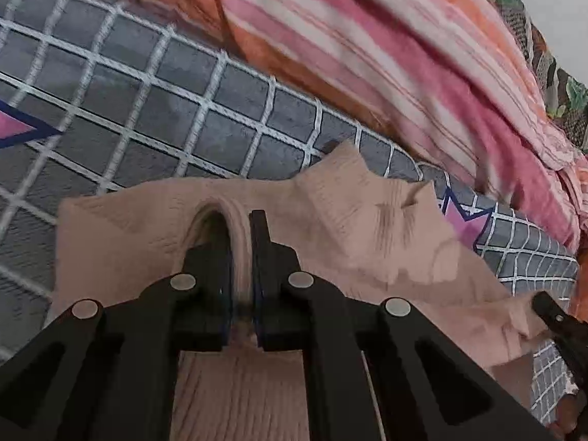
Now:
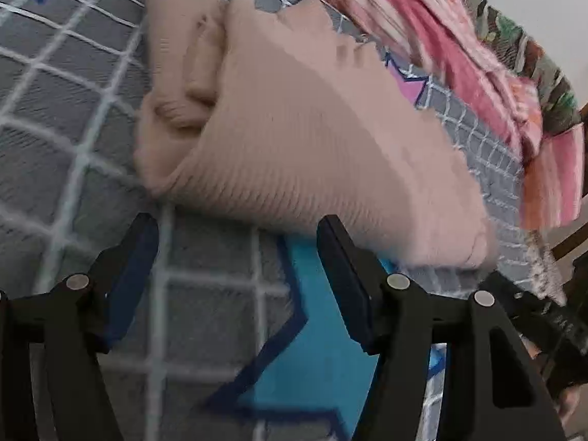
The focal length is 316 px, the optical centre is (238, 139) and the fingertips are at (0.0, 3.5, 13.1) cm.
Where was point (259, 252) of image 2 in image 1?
out of view
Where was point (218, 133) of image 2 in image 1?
out of view
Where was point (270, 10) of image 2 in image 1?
[284, 175]
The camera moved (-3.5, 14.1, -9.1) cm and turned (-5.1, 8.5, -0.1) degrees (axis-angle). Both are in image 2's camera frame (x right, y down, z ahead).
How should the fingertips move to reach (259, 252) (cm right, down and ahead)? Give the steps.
In image 1: out of view, so can't triangulate
Depth by eye ≈ 13.6 cm
Right of the camera ≈ 1.0 cm
Down from the camera ≈ 5.1 cm
From the fingertips = (right, down, depth) - fingertips = (1.0, 5.1, 13.6) - (0.0, 3.5, 13.1) = (1.0, 1.6, 0.5) cm
Would the fingertips close on that exact spot? maybe
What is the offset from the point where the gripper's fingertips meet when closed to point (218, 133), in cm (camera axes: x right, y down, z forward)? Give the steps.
In image 1: out of view, so can't triangulate
Depth by eye ≈ 12.2 cm
Right of the camera = (x - centre x) * depth / focal length = (218 - 238) * 12.2 / 316 = -0.8 cm
Down from the camera = (y - centre y) * depth / focal length = (133 - 139) * 12.2 / 316 = -0.2 cm
From the fingertips = (right, down, depth) - fingertips = (-0.8, -0.2, 12.2) - (0.0, 3.5, 13.1) = (-0.8, -3.7, -0.9) cm
Would the fingertips close on that exact spot? no
